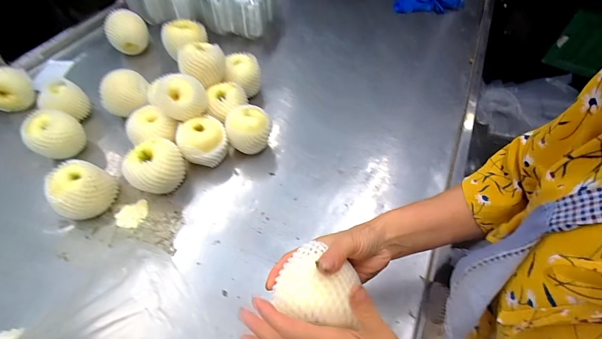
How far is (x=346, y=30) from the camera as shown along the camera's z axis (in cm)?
101.1

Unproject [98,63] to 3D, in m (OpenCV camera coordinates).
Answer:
(-0.582, -0.304, 0.868)

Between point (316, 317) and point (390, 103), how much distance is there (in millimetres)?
638

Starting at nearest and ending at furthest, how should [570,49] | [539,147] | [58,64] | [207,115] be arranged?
[539,147] → [207,115] → [58,64] → [570,49]

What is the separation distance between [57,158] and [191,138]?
0.30 meters

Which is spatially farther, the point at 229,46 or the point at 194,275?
the point at 229,46

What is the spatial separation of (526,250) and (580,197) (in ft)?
0.17

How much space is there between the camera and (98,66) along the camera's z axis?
0.86m

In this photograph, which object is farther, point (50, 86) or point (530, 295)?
point (50, 86)

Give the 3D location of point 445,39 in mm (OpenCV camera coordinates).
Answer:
(443, -398, 924)

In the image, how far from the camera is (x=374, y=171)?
635 millimetres

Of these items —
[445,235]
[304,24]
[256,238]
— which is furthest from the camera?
[304,24]

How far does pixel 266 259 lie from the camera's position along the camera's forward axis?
52.0 centimetres

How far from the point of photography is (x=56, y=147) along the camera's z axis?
0.60 metres

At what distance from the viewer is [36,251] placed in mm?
515

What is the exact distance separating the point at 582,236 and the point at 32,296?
69.0 centimetres

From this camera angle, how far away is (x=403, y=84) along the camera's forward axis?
828 mm

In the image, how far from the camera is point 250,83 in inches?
28.35

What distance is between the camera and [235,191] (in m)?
0.60

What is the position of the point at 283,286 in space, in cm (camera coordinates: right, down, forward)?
(-1.7, 11.4, 29.6)

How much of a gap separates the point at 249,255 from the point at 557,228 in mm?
428

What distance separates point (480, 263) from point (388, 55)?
0.80 m

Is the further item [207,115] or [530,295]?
[207,115]
